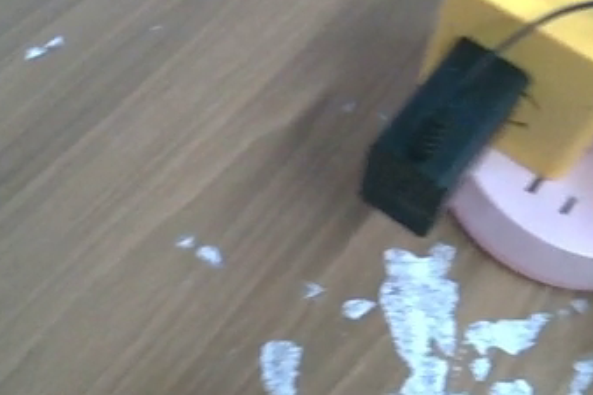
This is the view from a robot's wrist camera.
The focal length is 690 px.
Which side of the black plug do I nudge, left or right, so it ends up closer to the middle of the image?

right

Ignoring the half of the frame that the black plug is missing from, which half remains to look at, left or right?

right

